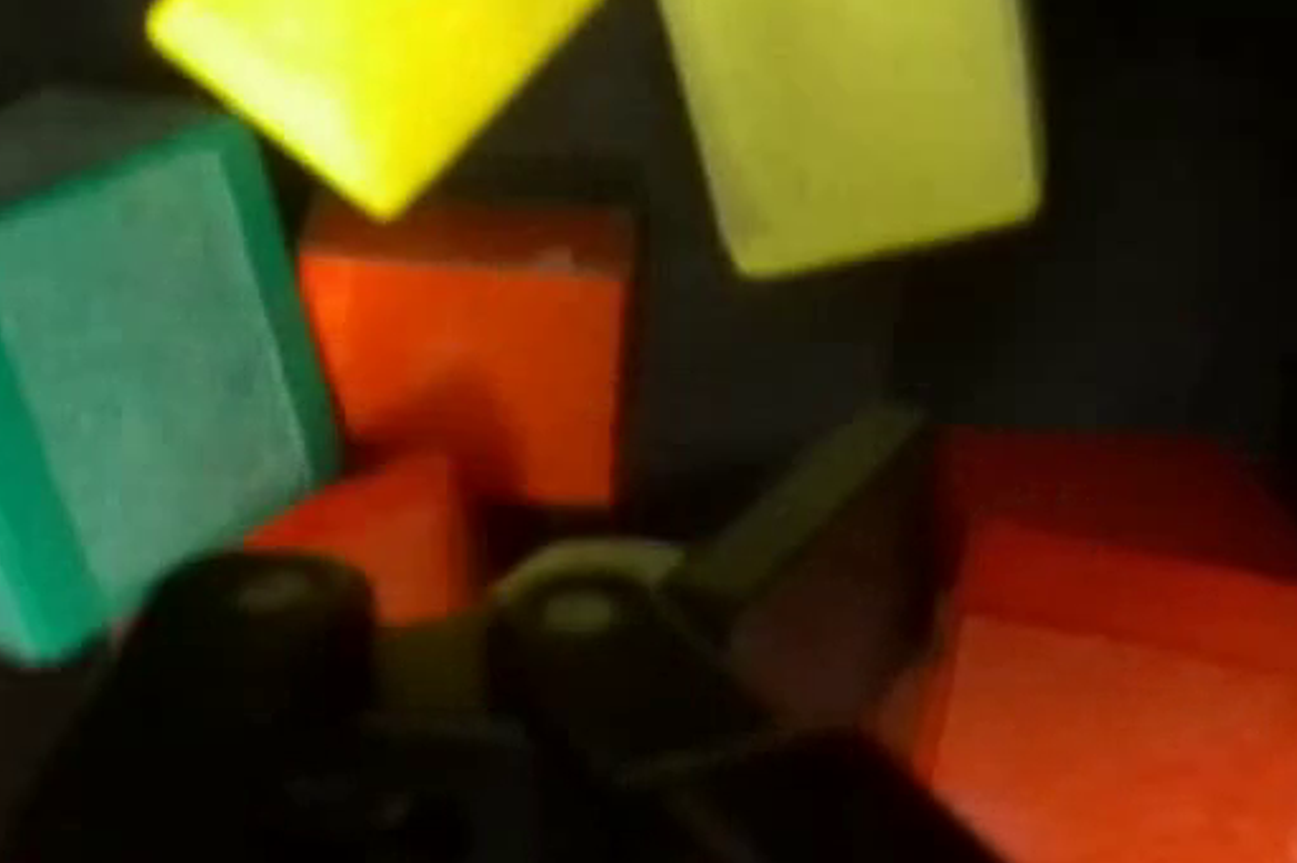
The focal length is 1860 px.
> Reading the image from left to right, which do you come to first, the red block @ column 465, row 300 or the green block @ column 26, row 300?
the green block
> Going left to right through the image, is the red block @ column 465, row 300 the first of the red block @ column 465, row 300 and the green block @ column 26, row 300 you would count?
no
